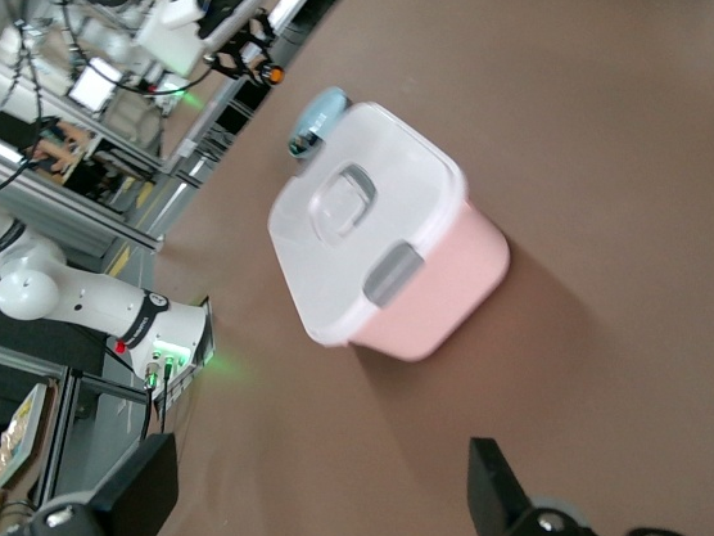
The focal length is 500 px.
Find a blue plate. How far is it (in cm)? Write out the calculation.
Pixel: (320, 116)
Edge pixels: (293, 155), (341, 88)
Apparent size = sqrt((341 - 293)^2 + (155 - 88)^2) = 82 px
Physical size: about 18.4 cm
Depth = focal length * physical size / apparent size = 500 * 18.4 / 82 = 112.2 cm
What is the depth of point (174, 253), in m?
1.507
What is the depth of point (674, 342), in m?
0.415
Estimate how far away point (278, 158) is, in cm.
124.6
